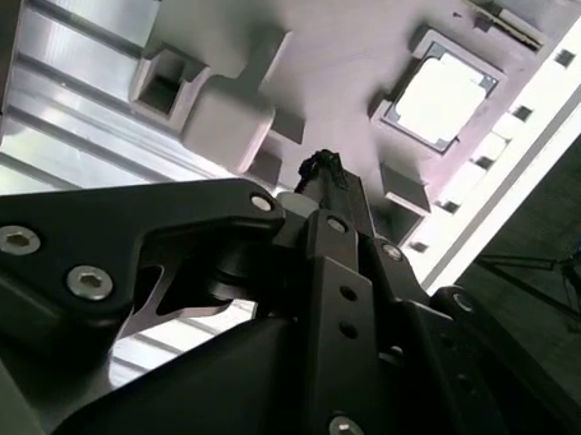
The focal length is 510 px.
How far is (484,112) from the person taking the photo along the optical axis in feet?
1.05

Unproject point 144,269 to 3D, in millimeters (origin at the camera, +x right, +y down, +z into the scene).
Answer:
(-28, 10, 98)

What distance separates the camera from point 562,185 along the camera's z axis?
4.077ft

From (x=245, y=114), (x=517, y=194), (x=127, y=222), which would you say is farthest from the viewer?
(x=517, y=194)

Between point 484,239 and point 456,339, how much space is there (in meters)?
0.30

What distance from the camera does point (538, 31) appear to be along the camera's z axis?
0.27m

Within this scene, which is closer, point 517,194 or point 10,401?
point 10,401

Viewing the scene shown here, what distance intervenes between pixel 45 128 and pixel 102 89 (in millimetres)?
55

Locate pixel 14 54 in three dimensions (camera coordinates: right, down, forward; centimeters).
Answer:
(-17.2, -10.2, 31.6)

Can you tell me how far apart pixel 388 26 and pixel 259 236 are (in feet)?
0.75

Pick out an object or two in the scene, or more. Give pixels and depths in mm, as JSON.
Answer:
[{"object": "bench", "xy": [82, 46], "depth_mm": 325}, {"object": "grey fixture", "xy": [323, 10], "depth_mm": 297}, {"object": "cpu", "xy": [442, 97], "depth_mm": 302}]

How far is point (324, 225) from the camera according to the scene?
124 mm

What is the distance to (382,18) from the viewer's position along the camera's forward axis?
29.7cm

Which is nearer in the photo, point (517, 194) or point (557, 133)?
point (557, 133)

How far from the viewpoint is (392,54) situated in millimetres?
307

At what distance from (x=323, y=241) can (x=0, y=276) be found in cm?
6.7

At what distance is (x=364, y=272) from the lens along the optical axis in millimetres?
125

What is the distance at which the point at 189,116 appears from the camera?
0.630 feet
